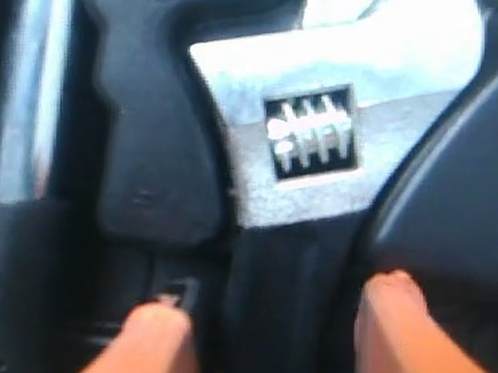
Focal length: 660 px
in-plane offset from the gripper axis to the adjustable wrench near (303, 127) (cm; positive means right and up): [+0.3, +3.8]
